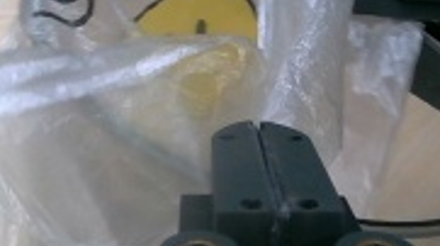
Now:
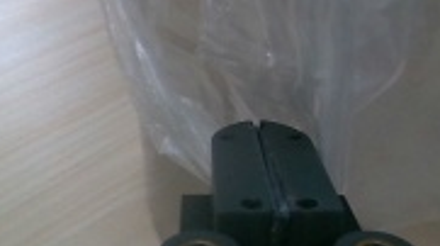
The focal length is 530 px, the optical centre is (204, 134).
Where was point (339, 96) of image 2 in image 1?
out of view
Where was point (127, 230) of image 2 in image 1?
out of view
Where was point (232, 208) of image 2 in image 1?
on the gripper
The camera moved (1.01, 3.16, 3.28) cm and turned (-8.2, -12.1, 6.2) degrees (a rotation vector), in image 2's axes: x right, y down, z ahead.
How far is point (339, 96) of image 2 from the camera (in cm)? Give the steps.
Same point in image 1: out of view, so can't triangulate
Depth ≈ 12.3 cm
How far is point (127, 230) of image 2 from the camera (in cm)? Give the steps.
Same point in image 1: out of view, so can't triangulate
Depth ≈ 21.5 cm
